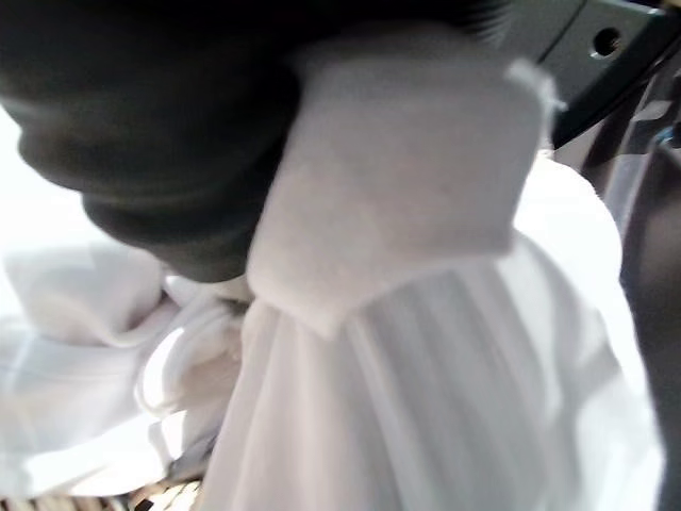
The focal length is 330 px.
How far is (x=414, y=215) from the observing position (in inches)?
2.62

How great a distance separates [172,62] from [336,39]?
3.2 cm

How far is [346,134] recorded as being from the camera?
69mm

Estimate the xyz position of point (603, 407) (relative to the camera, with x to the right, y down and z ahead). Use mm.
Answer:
(58, 28, 70)

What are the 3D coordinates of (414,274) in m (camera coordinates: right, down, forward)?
(0.018, 0.000, 0.066)

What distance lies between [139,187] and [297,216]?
31 millimetres

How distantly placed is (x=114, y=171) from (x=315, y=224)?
4.0 centimetres

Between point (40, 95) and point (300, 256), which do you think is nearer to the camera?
point (40, 95)

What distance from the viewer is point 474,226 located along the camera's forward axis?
0.217 ft

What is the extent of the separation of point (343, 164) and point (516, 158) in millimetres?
34

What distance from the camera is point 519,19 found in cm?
18.2

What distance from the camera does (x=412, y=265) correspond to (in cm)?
6.6

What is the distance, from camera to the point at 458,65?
0.066m

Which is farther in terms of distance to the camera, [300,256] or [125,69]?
[300,256]

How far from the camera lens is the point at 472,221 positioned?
66 mm

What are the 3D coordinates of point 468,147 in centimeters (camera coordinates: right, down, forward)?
(2.8, -2.4, 6.6)

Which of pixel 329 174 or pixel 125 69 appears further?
pixel 329 174

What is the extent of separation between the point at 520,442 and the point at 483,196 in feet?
0.157

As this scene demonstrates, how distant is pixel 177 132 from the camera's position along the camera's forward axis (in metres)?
0.060

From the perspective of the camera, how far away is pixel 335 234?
6.9 cm

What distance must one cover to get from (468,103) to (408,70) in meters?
0.013
